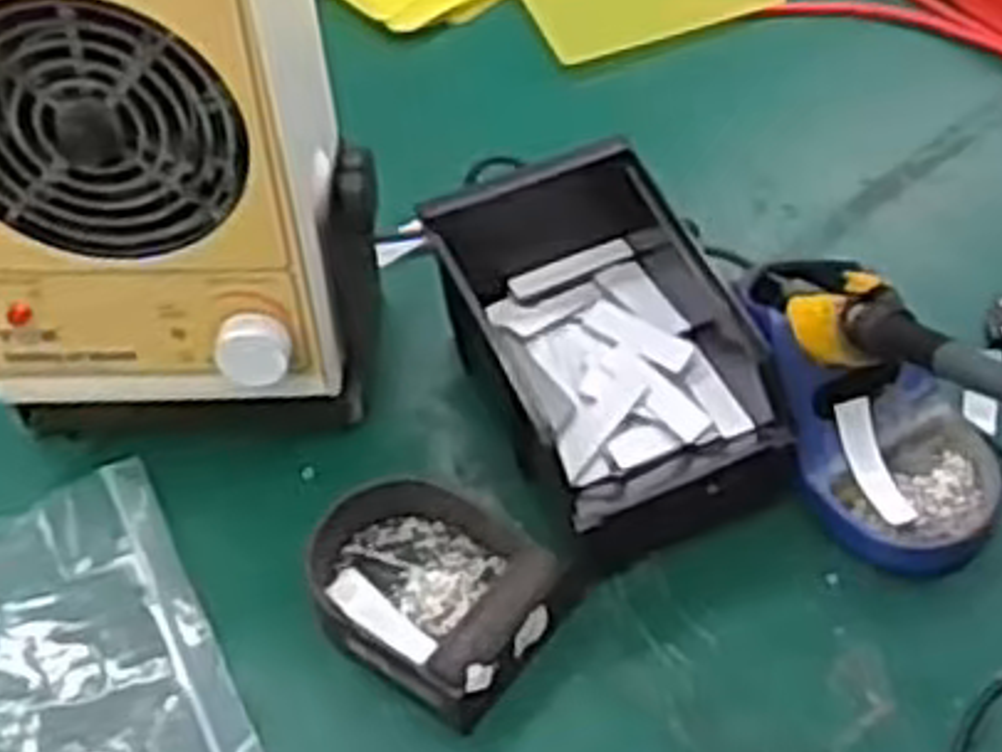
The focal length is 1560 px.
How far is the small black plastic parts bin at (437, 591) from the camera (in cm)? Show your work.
Edges: (331, 511), (527, 664)
Physical span ≈ 10.2 cm
Span in the image = sqrt((527 - 331)^2 + (664 - 511)^2) = 249 px
Depth = focal length * physical span / span in the image = 1560 * 10.2 / 249 = 63.9 cm
